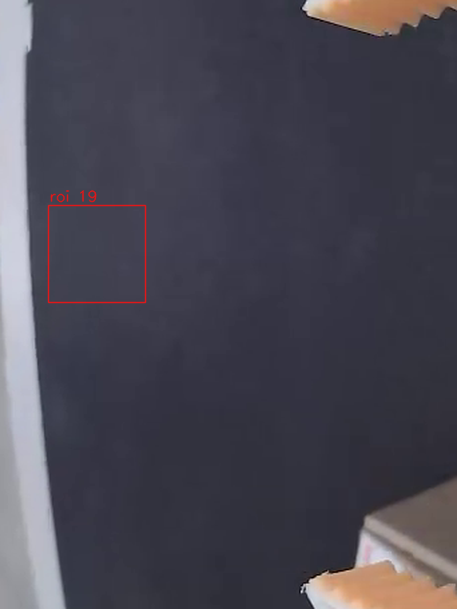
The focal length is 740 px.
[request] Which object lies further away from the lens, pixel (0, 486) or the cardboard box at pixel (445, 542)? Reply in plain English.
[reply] Farther: pixel (0, 486)
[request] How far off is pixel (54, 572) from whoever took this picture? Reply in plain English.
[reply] The depth is 41.5 in.
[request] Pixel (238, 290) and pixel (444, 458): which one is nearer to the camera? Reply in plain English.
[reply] Pixel (444, 458) is closer.
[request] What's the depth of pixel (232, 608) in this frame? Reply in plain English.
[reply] Close to 24.8 in.
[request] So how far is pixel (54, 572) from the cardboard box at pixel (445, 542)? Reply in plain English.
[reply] I get 34.6 in.
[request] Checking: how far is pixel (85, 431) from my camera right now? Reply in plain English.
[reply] That's 33.6 in.
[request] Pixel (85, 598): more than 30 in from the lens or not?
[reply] yes
